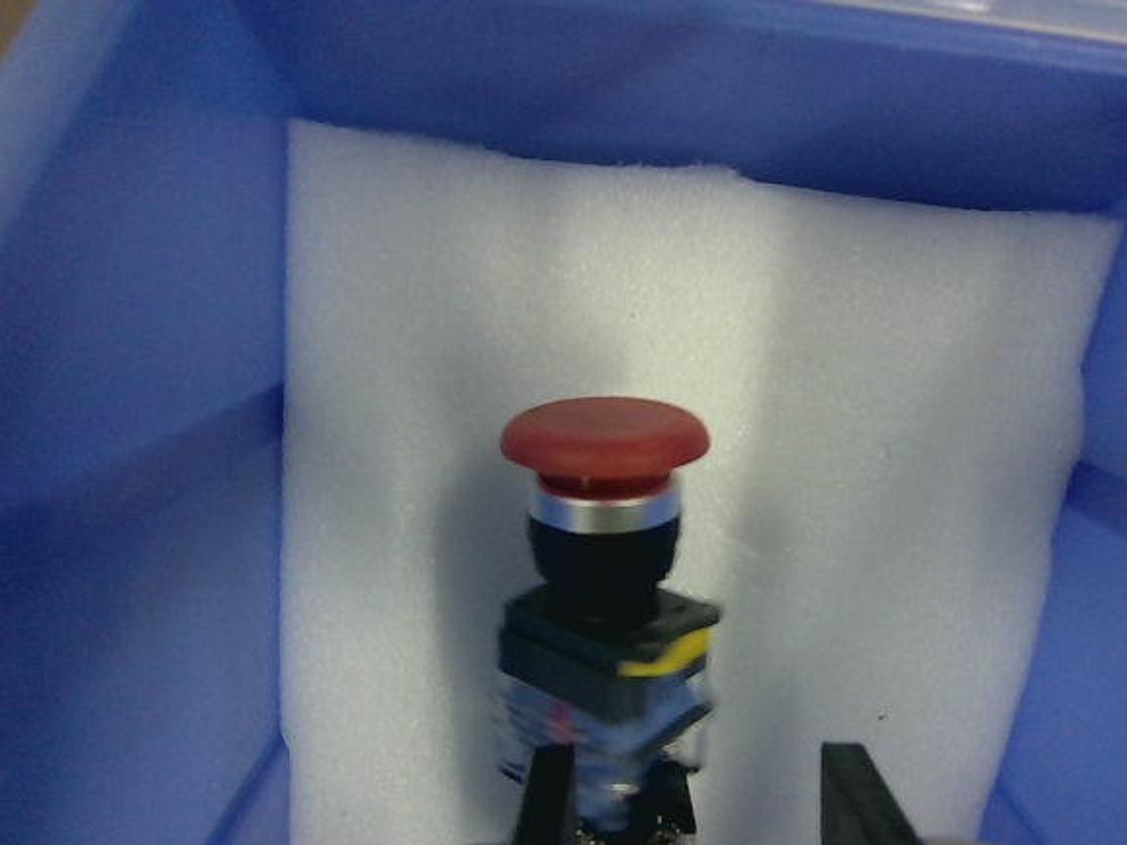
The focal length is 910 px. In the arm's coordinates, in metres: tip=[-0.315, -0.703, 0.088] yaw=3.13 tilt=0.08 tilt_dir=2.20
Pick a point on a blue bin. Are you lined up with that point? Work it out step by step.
Blue bin: pixel (145, 108)
Going straight down, the gripper lands at: (685, 745)
Gap right in the picture ≈ -0.077 m
Gap up in the picture ≈ 0.113 m
Picture right, in the arm's axes = (cos(yaw), sin(yaw)) = (cos(3.13), sin(3.13)) = (-1.000, 0.012)
Picture up, in the arm's axes = (-sin(yaw), cos(yaw)) = (-0.012, -1.000)
Move = gap right × picture right + gap up × picture up = -0.077 × (-1.000, 0.012) + 0.113 × (-0.012, -1.000) = (0.076, -0.114) m
Target = tip + move = (-0.315, -0.703) + (0.076, -0.114) = (-0.239, -0.817) m
Distance to move = √(0.076² + (-0.114)²) = 0.137 m
Lined up (within 0.02 m)? 0.137 ≥ 0.02, so no
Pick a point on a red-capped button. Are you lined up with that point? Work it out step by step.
Red-capped button: pixel (593, 448)
Going straight down, the gripper lands at: (685, 745)
Gap right in the picture ≈ -0.017 m
Gap up in the picture ≈ 0.061 m
Picture right, in the arm's axes = (cos(yaw), sin(yaw)) = (cos(3.13), sin(3.13)) = (-1.000, 0.012)
Picture up, in the arm's axes = (-sin(yaw), cos(yaw)) = (-0.012, -1.000)
Move = gap right × picture right + gap up × picture up = -0.017 × (-1.000, 0.012) + 0.061 × (-0.012, -1.000) = (0.016, -0.061) m
Target = tip + move = (-0.315, -0.703) + (0.016, -0.061) = (-0.299, -0.764) m
Distance to move = √(0.016² + (-0.061)²) = 0.063 m
Lined up (within 0.02 m)? 0.063 ≥ 0.02, so no
